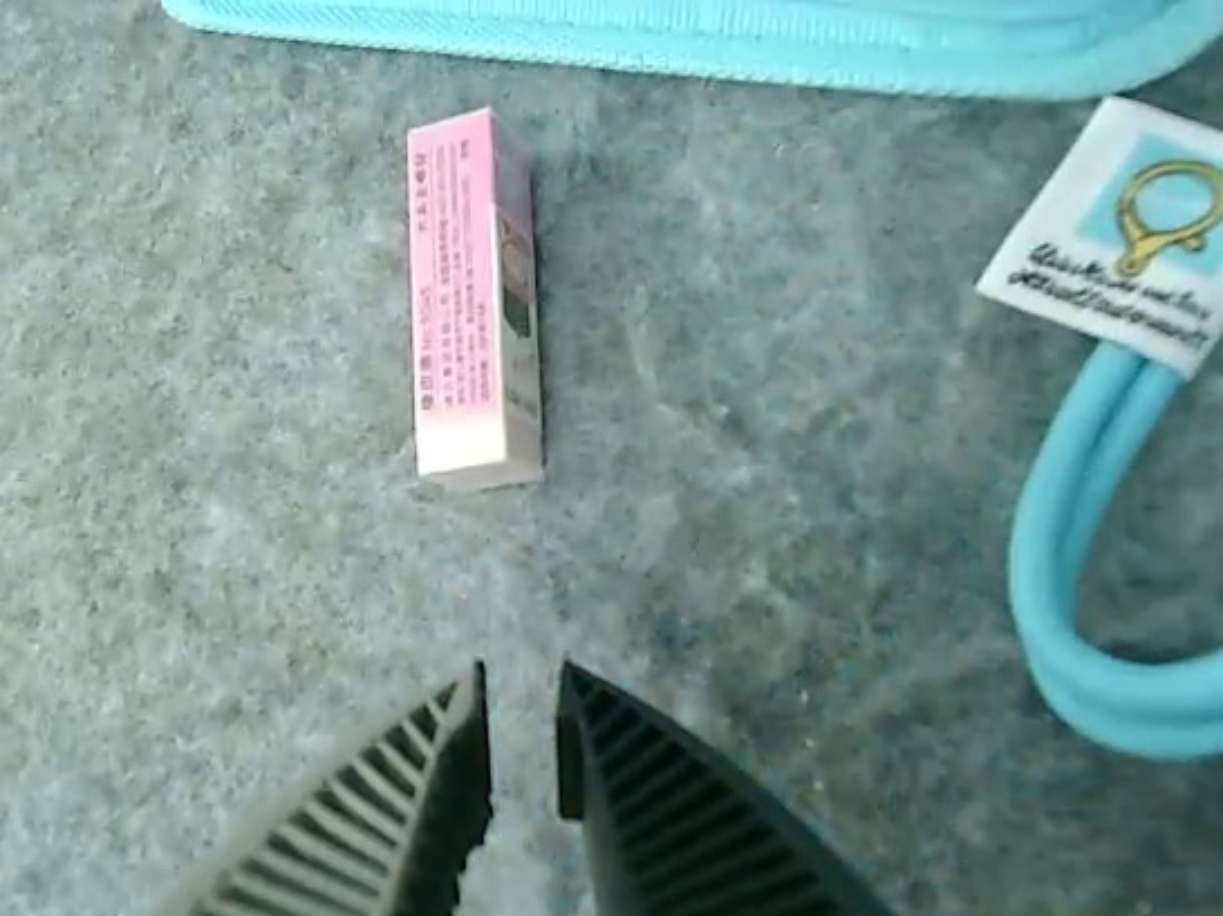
Operator: need width of the pink eraser
In inches, please.
Robot: 0.8in.
Operator: Length of the pink eraser (longest side)?
[A] 3.9in
[B] 2.2in
Robot: B
